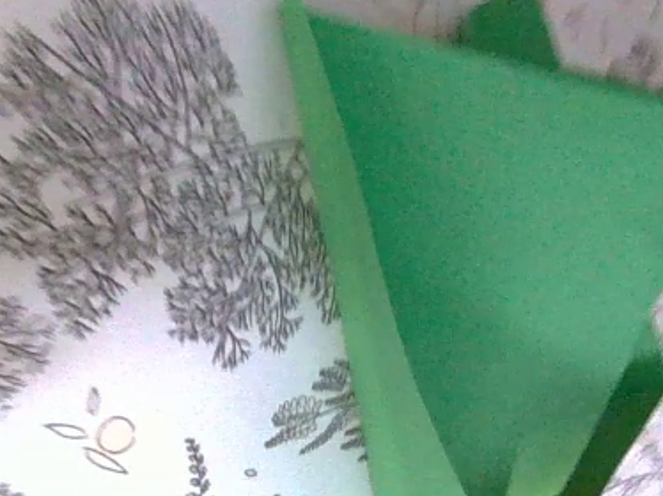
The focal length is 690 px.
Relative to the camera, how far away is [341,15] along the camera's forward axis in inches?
5.71

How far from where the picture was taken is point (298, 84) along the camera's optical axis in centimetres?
13.9

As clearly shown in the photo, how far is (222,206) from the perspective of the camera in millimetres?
133

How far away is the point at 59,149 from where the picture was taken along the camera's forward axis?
11.2 centimetres

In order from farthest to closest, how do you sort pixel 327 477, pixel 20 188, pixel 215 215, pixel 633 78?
pixel 633 78 → pixel 327 477 → pixel 215 215 → pixel 20 188

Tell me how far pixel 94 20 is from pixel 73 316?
5.0 cm

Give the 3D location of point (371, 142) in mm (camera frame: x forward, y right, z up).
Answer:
(138, 8, 21)

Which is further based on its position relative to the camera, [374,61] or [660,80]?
[660,80]

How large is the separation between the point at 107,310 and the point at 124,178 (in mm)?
24

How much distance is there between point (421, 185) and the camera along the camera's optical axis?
13.7cm

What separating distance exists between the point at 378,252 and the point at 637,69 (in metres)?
0.127

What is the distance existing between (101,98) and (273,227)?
0.140ft

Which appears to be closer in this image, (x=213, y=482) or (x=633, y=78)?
(x=213, y=482)

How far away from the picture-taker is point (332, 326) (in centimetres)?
15.4

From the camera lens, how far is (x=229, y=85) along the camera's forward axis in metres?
0.131

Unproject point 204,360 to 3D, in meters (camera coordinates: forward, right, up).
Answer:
(0.134, -0.025, -0.022)

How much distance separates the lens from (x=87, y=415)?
12.0 cm

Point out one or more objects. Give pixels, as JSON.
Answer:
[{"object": "paper plane", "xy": [507, 254]}]
